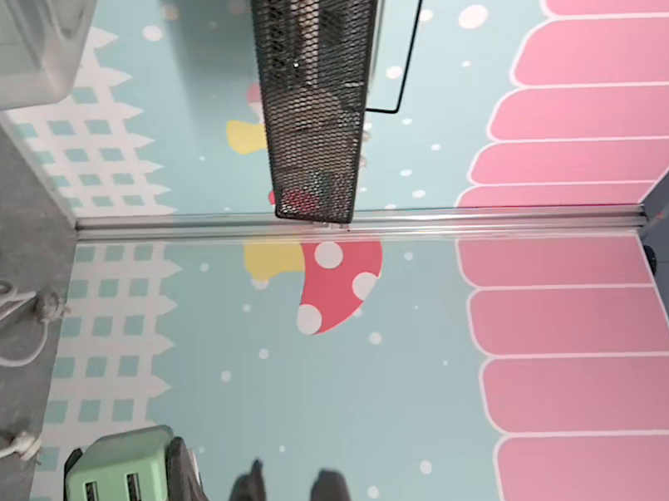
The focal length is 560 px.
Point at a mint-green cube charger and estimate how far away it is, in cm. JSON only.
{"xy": [115, 484], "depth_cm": 24.9}
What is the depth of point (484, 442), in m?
0.787
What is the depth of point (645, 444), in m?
0.777
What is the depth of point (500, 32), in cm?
63.6
